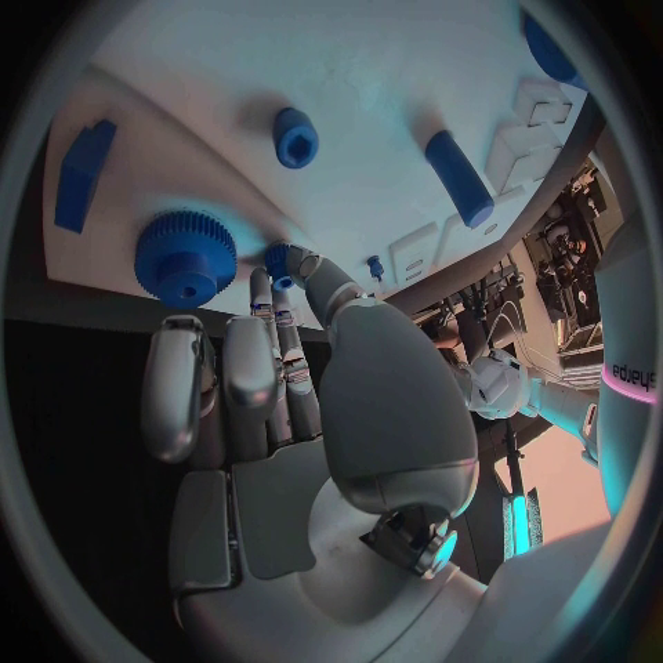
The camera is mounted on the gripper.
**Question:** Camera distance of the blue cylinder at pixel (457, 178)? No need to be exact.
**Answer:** 2in

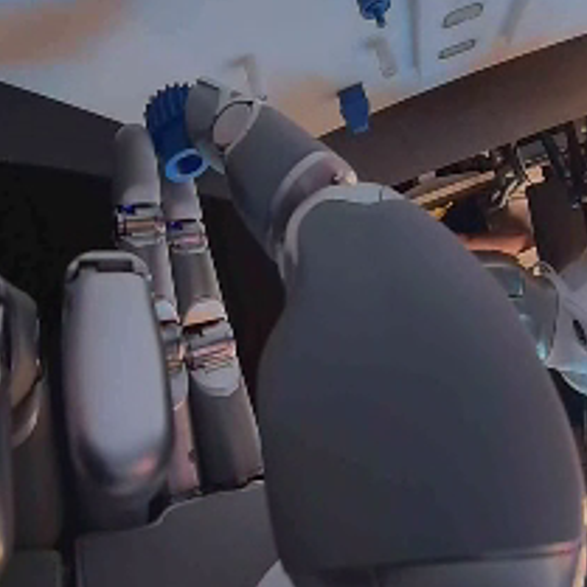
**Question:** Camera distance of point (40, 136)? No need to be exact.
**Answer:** 7in

